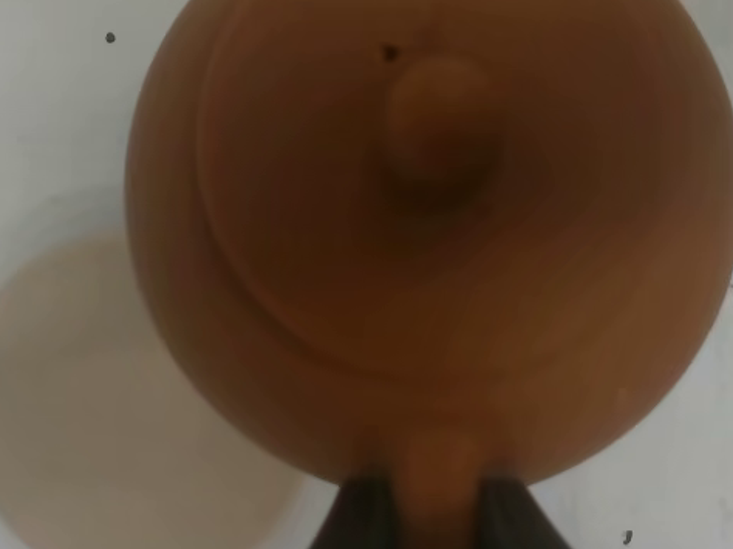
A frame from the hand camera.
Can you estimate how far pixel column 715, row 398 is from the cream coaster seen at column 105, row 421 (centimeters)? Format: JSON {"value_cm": 17.7}
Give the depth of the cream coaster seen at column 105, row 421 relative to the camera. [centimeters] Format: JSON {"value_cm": 28.9}
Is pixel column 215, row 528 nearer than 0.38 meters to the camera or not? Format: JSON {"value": true}
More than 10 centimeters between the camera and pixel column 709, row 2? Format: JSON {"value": true}
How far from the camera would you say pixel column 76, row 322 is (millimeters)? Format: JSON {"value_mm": 283}
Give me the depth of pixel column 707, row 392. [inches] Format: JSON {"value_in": 10.1}
